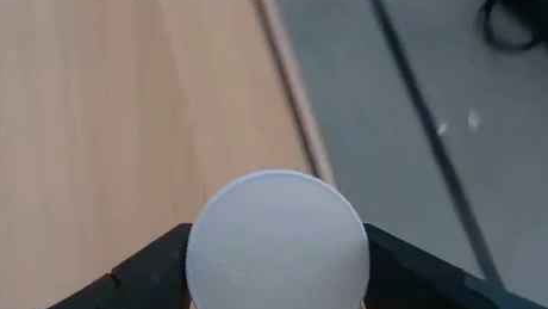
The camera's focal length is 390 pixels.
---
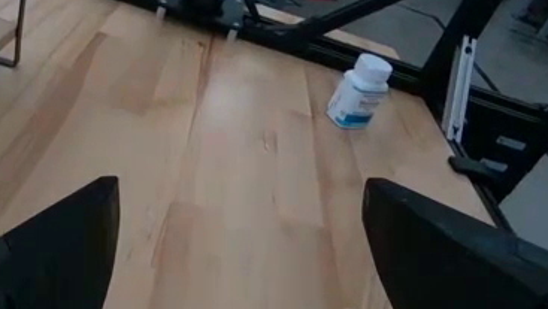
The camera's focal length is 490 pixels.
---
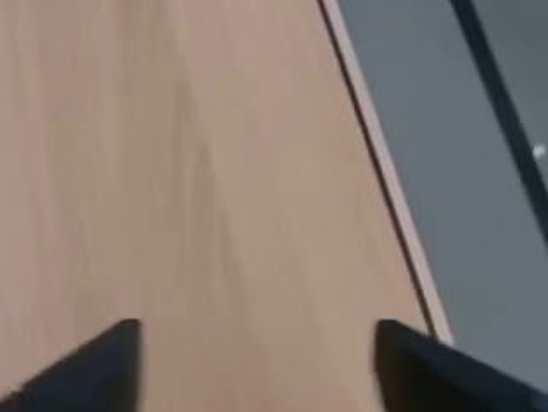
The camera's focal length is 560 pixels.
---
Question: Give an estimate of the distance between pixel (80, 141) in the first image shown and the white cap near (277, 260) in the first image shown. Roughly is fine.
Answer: It comes to 0.18 m.

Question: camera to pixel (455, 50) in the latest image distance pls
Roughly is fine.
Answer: Somewhere near 1.51 m.

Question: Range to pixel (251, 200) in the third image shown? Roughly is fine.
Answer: 0.23 m.

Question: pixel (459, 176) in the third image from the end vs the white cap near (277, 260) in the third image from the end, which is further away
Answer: pixel (459, 176) in the third image from the end

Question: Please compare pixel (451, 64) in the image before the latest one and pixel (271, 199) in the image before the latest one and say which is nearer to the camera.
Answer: Pixel (271, 199) in the image before the latest one is closer to the camera.

